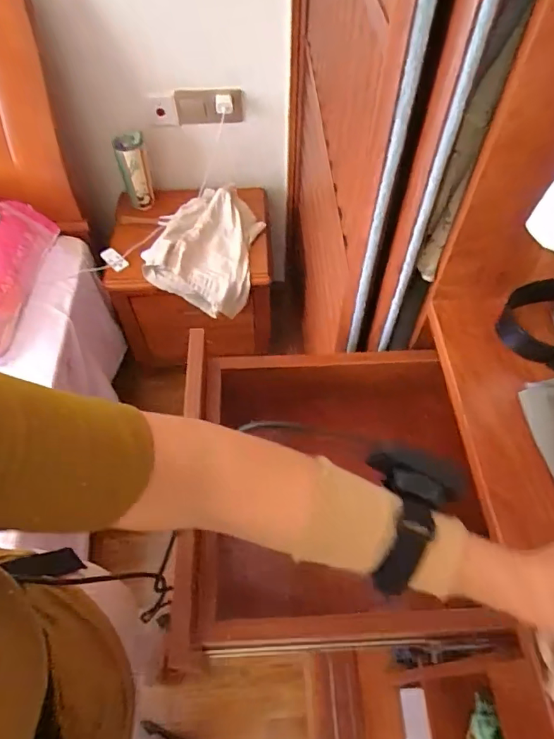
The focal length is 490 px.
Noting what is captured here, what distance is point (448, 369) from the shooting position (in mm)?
569

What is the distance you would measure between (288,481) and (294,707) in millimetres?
1010

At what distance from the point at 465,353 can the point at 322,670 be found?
2.839 ft

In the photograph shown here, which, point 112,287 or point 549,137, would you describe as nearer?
point 549,137

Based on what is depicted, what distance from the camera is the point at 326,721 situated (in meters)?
1.030

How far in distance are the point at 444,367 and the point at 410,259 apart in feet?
0.496

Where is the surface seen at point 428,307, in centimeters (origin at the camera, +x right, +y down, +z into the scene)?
(16.6, -6.8, 53.4)

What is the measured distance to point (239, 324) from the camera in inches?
51.78

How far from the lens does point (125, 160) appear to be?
42.29 inches

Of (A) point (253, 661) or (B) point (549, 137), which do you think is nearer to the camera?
(B) point (549, 137)

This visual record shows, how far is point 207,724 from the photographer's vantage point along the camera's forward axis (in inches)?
42.72

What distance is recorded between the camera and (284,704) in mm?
1072

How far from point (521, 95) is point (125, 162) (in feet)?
3.020

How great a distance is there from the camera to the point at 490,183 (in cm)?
41.7

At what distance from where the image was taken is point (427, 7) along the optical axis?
0.303m

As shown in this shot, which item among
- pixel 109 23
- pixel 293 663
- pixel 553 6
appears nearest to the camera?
pixel 553 6

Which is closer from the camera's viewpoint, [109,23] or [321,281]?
[109,23]

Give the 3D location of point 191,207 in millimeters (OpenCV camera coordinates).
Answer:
(-208, -396, 1194)

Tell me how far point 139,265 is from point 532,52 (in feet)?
3.118

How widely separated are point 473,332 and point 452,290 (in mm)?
62

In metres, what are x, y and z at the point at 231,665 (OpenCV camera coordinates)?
(-0.105, 0.685, 1.129)

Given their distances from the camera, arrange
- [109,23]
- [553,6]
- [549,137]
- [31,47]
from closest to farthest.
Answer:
1. [553,6]
2. [549,137]
3. [31,47]
4. [109,23]

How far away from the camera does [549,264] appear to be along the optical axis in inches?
19.52
